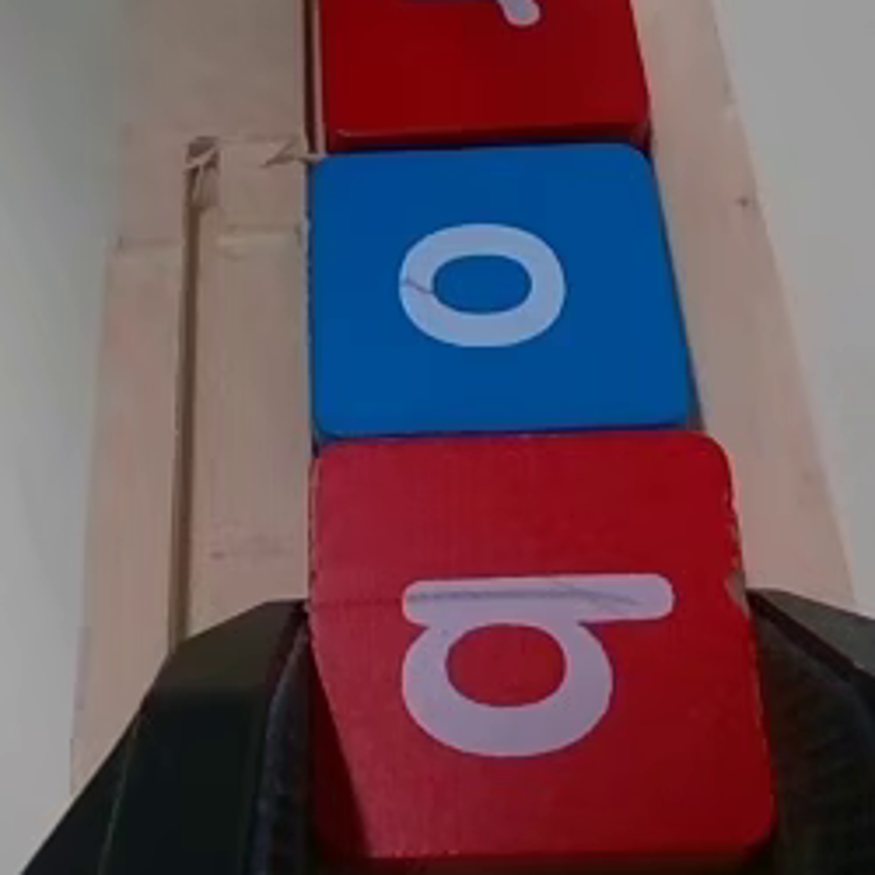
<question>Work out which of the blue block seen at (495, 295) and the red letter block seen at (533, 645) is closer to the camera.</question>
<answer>red letter block</answer>
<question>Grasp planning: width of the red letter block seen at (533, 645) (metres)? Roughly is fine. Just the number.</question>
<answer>0.03</answer>
